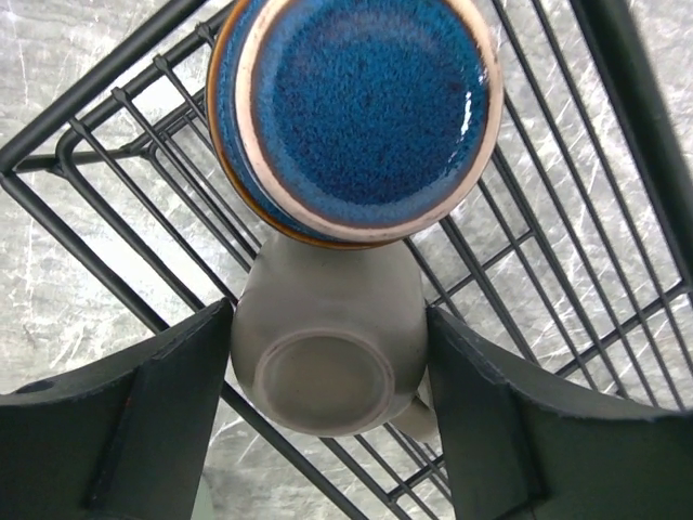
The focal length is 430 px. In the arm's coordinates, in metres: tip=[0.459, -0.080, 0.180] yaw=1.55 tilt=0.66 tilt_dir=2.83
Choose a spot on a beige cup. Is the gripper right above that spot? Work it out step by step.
Beige cup: pixel (328, 330)
Going straight down, the gripper lands at: (328, 313)
Gap right in the image ≈ -0.006 m
Gap up in the image ≈ 0.011 m (measured parallel to the ground, though from here the point appears below the landing spot)
Image right, in the arm's axes = (cos(yaw), sin(yaw)) = (cos(1.55), sin(1.55)) = (0.021, 1.000)
Image up, in the arm's axes = (-sin(yaw), cos(yaw)) = (-1.000, 0.021)
Move = gap right · image right + gap up · image up = -0.006 · (0.021, 1.000) + 0.011 · (-1.000, 0.021) = (-0.011, -0.006) m
Target = tip + move = (0.459, -0.080) + (-0.011, -0.006) = (0.448, -0.086) m
Distance to move = √((-0.011)² + (-0.006)²) = 0.013 m
Lined up (within 0.02 m)? 0.013 < 0.02, so yes
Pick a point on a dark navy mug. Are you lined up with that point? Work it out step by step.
Dark navy mug: pixel (354, 108)
Going straight down, the gripper lands at: (328, 313)
Gap right in the image ≈ -0.005 m (measured parallel to the ground, though from here the point appears right of the landing spot)
Gap up in the image ≈ 0.063 m
Image right, in the arm's axes = (cos(yaw), sin(yaw)) = (cos(1.55), sin(1.55)) = (0.021, 1.000)
Image up, in the arm's axes = (-sin(yaw), cos(yaw)) = (-1.000, 0.021)
Move = gap right · image right + gap up · image up = -0.005 · (0.021, 1.000) + 0.063 · (-1.000, 0.021) = (-0.063, -0.004) m
Target = tip + move = (0.459, -0.080) + (-0.063, -0.004) = (0.396, -0.084) m
Distance to move = √((-0.063)² + (-0.004)²) = 0.063 m
Lined up (within 0.02 m)? 0.063 ≥ 0.02, so no
